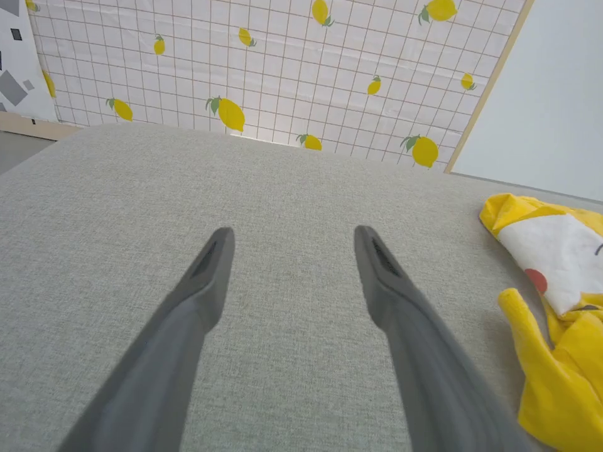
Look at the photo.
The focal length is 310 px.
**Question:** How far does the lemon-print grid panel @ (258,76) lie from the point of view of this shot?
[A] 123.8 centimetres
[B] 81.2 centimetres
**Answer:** B

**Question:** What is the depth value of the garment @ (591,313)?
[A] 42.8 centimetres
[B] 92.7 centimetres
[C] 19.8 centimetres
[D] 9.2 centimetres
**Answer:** C

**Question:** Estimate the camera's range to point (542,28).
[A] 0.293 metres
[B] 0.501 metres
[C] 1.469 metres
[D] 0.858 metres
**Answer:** D

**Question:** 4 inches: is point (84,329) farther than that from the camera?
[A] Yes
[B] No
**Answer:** A

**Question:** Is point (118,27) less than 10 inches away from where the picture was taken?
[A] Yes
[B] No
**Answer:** B

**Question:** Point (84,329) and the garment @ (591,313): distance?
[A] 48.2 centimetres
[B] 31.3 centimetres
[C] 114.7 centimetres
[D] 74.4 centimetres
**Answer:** B

